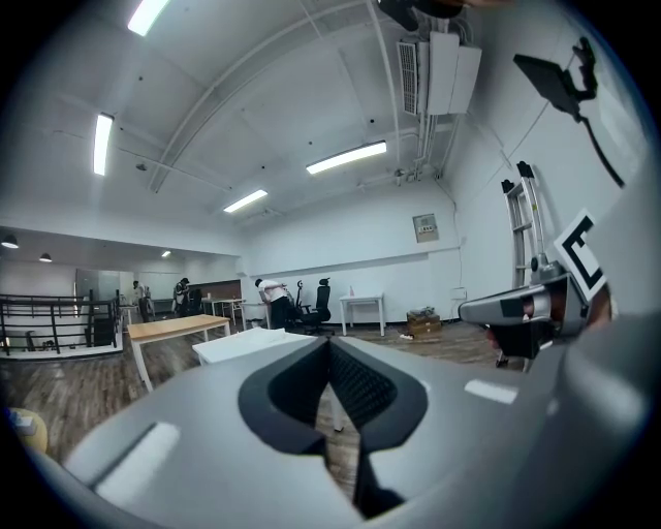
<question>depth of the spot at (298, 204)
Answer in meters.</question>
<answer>Roughly 3.50 meters.</answer>
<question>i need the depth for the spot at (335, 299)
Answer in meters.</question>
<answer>About 3.34 meters.</answer>
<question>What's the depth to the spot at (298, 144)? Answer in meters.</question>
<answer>Maybe 2.06 meters.</answer>
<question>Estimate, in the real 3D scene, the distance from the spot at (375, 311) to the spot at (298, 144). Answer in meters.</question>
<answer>About 3.33 meters.</answer>
